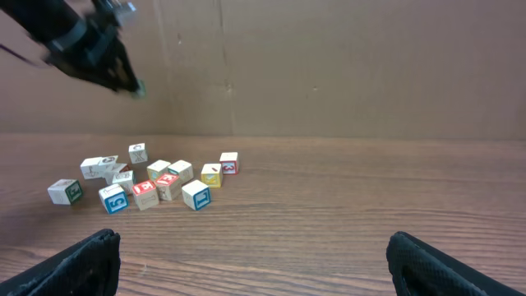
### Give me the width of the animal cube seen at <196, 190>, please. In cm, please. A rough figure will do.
Maybe 4 cm.

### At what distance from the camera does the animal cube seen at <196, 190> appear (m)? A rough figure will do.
I'd estimate 0.40 m.

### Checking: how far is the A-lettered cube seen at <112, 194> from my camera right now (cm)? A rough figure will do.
The A-lettered cube seen at <112, 194> sits about 40 cm away.

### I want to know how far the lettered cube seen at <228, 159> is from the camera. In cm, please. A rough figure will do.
About 48 cm.

